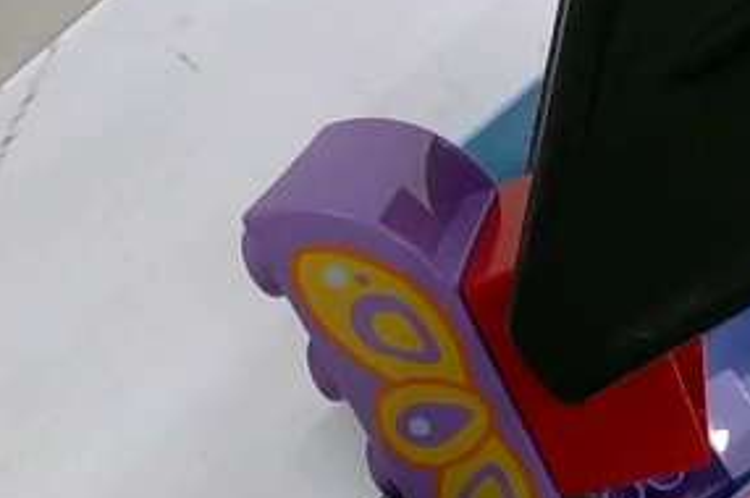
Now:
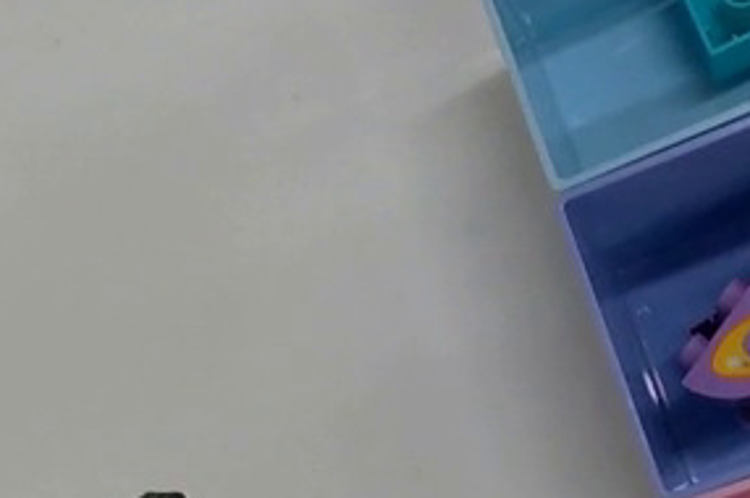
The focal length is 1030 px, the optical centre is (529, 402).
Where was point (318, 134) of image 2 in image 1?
[233, 473]
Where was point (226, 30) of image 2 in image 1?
[140, 418]
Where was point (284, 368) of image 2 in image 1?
out of view
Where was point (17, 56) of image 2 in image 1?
out of view
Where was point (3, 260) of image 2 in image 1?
out of view
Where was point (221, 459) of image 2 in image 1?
out of view
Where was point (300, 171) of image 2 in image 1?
out of view
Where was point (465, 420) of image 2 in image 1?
out of view
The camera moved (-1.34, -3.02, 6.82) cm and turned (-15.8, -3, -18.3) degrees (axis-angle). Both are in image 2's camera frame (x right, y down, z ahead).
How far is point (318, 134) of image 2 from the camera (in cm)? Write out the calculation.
Same point in image 1: (233, 473)
Lens distortion: small
Without the rotation = (233, 473) rotated by (15.8, 3, 18.3) degrees = (320, 101)
Disparity in y = 101 - 134 = -33 px
Pixels from centre = 101 - 402 = -301 px
Depth = (focal length × move down - pixels from centre × move ahead) / disparity = (1030 × (-3.02) - (-301) × 6.82) / (-33) = (-3110.6 - (-2052.82)) / (-33) = -1057.78 / (-33) = 32.1 cm
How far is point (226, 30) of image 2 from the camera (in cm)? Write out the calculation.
Same point in image 1: (140, 418)
Lens distortion: small
Without the rotation = (140, 418) rotated by (15.8, 3, 18.3) degrees = (243, 14)
Disparity in x = 243 - 226 = 17 px
Pixels from centre = 243 - 529 = -286 px
Depth = (focal length × move right - pixels from centre × move ahead) / disparity = (1030 × (-1.34) - (-286) × 6.82) / 17 = (-1380.2 - (-1950.52)) / 17 = 570.32 / 17 = 33.5 cm
